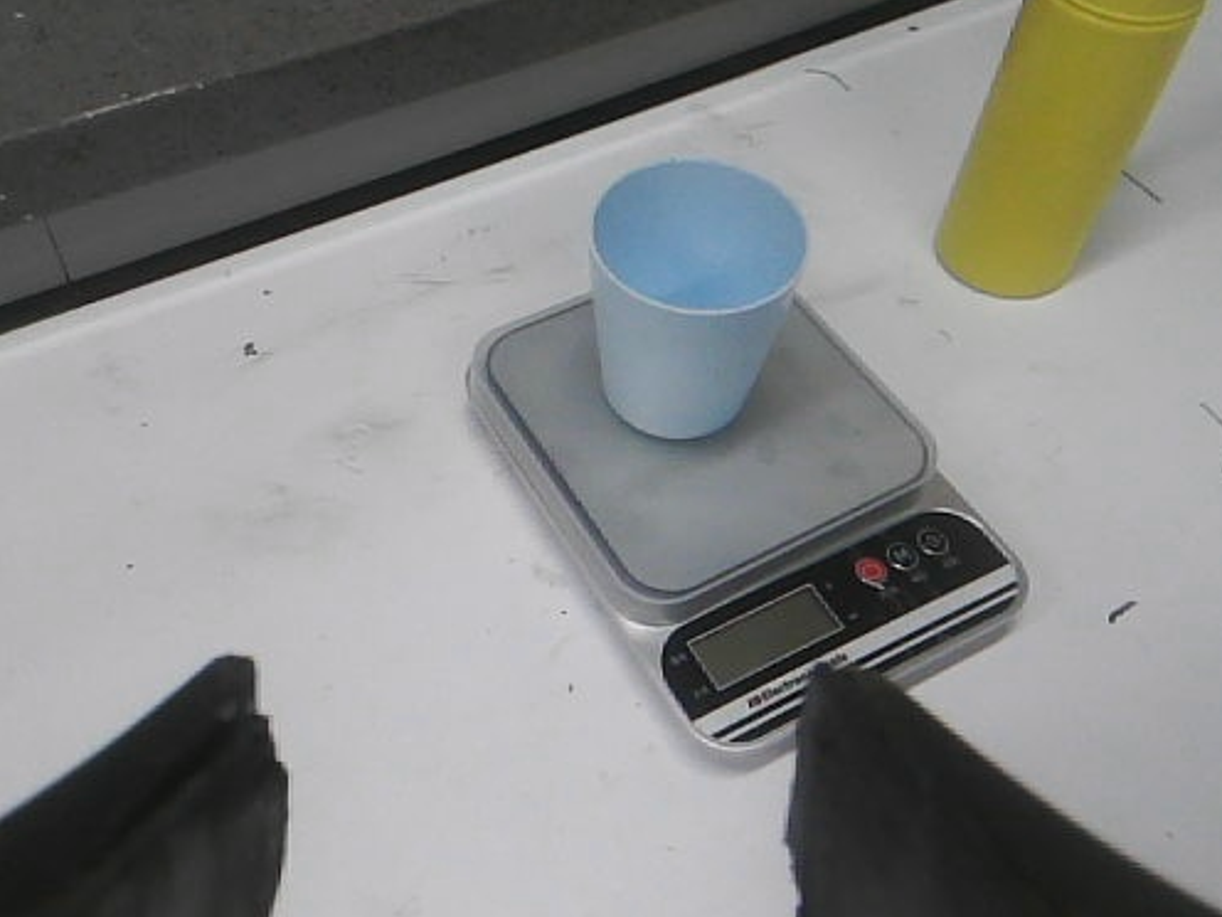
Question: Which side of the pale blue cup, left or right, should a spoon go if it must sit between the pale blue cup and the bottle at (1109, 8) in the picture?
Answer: right

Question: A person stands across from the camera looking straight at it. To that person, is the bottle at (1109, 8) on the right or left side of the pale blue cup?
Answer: left

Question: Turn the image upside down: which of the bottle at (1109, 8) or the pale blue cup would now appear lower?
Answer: the bottle

